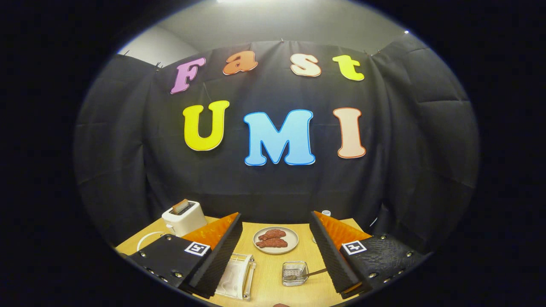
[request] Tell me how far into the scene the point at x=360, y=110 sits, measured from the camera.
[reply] About 60.6 cm
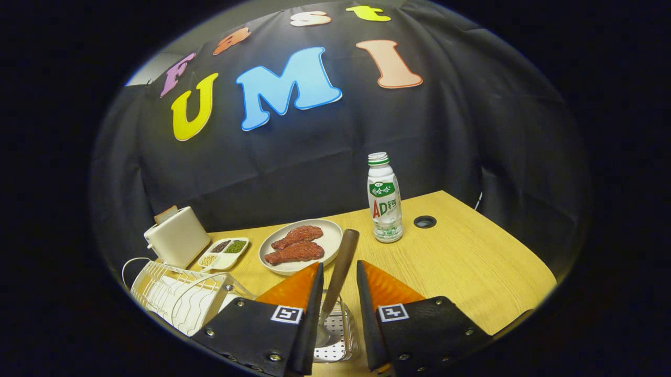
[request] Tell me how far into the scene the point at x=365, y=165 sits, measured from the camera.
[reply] About 48.7 cm
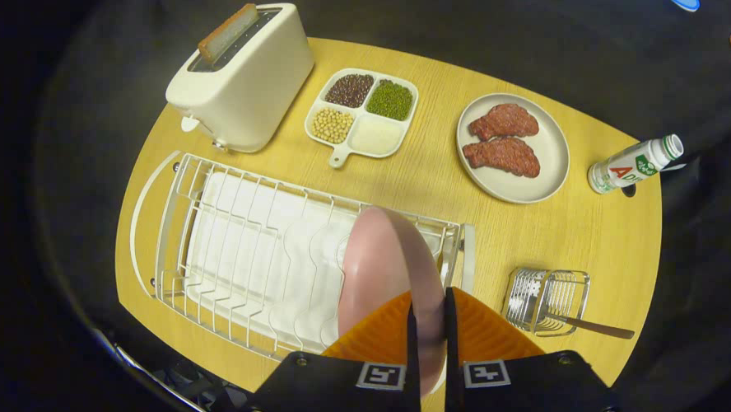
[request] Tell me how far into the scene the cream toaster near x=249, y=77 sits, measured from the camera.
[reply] About 27.9 cm
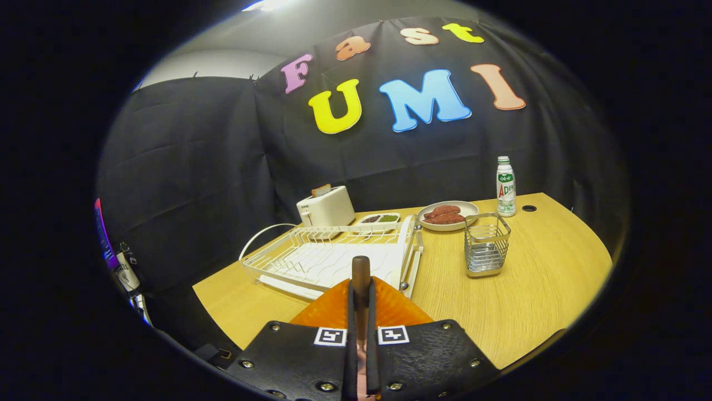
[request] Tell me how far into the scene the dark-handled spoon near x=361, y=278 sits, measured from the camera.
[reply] About 12.0 cm
